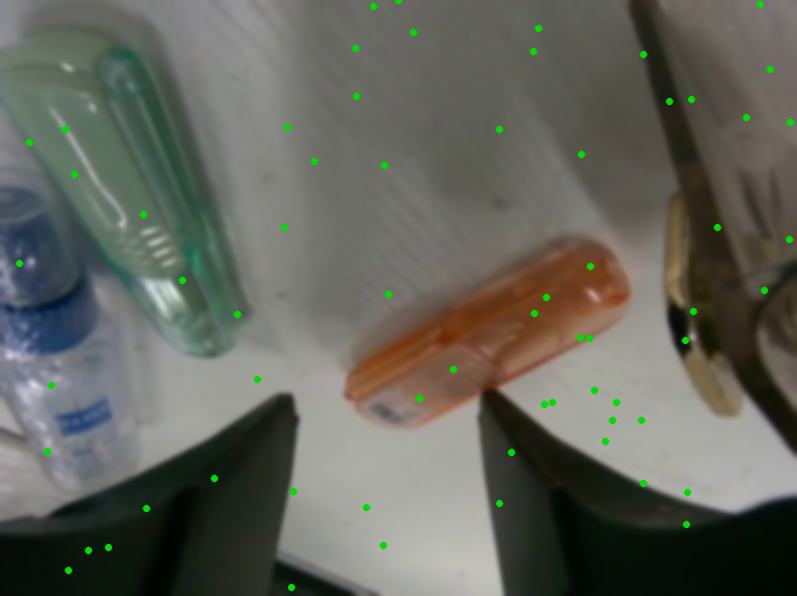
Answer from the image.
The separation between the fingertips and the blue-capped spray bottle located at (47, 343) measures 3.4in.
